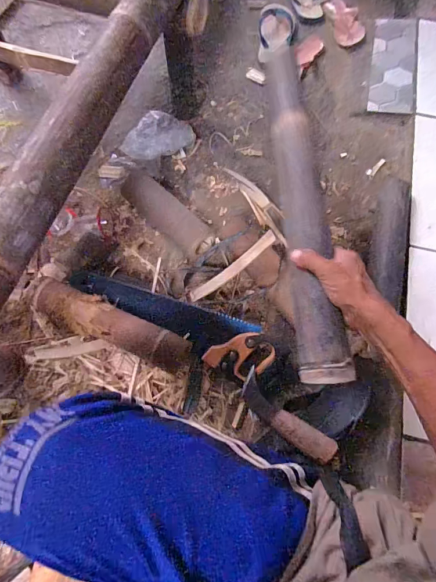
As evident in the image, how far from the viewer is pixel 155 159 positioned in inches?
35.25

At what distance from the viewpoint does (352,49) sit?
994 millimetres

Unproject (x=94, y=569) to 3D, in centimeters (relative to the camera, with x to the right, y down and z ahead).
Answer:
(-10.8, 24.4, 30.4)

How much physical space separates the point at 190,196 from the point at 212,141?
0.586 ft

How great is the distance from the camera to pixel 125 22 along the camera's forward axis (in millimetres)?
551

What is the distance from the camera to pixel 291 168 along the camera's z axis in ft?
1.841

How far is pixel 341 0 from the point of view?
1101 millimetres

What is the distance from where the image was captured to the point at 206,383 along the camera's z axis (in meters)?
0.691

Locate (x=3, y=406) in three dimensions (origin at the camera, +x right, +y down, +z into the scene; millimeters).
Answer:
(-416, 224, 672)

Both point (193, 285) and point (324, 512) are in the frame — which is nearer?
point (324, 512)

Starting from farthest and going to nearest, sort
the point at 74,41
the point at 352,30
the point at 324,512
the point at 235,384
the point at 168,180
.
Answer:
the point at 74,41 > the point at 352,30 > the point at 168,180 > the point at 235,384 > the point at 324,512

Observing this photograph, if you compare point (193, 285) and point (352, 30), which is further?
point (352, 30)

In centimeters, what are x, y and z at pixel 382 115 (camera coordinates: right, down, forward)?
(44.3, -47.3, 93.6)

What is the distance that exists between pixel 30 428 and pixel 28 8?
1266mm

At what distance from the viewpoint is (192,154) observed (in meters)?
0.901

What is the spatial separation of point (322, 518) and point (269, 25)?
1.236m

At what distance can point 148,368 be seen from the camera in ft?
2.250

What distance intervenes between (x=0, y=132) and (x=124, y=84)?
58.2 cm

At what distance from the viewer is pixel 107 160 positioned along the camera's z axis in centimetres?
88.6

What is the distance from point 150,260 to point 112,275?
0.106m

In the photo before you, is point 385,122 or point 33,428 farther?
point 385,122

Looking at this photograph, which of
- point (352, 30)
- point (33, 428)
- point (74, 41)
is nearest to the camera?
point (33, 428)

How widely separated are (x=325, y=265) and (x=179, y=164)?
58.4 cm
